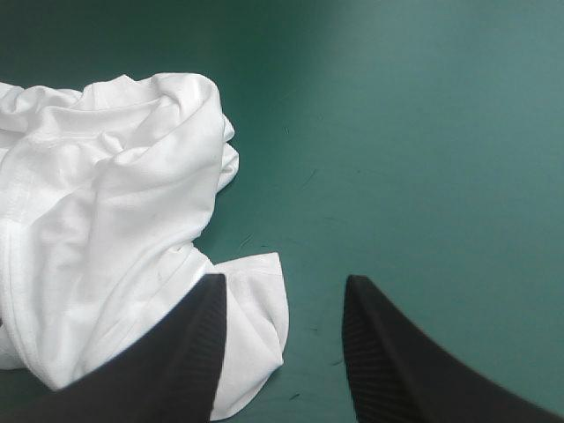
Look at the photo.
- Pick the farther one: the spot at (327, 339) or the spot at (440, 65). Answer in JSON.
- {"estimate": "spot at (440, 65)"}
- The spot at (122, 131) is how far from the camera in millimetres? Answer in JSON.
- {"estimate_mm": 335}
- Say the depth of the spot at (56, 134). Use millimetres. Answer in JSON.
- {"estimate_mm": 346}
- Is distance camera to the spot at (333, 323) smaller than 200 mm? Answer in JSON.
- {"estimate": false}
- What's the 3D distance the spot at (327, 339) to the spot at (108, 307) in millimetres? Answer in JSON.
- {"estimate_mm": 133}
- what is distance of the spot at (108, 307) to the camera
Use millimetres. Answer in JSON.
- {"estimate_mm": 249}
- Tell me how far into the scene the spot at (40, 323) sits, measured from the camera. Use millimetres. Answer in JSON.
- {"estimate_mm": 247}
